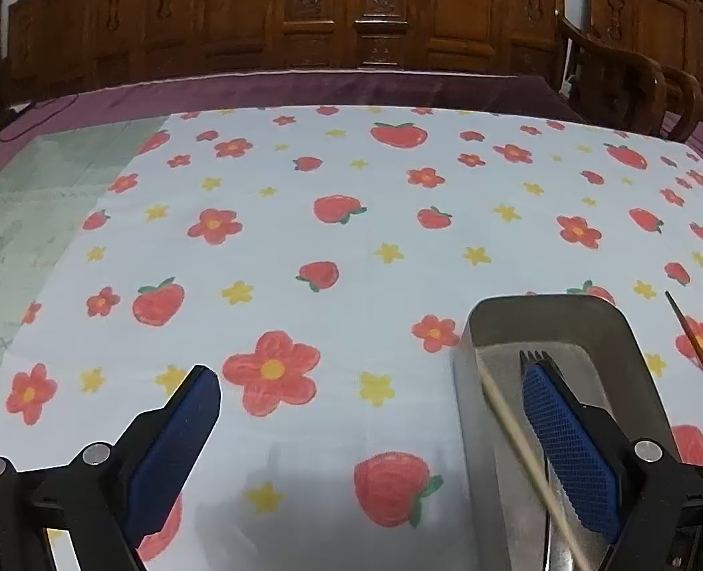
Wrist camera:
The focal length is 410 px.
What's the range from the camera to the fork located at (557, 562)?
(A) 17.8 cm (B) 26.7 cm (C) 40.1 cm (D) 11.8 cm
A
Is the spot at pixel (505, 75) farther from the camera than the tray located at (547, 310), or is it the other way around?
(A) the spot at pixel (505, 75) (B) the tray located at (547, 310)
A
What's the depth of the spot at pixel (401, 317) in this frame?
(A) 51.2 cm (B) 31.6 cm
B
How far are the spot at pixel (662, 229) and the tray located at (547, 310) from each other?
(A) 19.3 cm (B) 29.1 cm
B
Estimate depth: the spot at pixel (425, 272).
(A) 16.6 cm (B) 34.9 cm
B
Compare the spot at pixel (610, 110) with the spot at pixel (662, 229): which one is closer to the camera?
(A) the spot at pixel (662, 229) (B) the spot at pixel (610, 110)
A
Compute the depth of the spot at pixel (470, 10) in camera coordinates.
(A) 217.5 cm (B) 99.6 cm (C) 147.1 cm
B
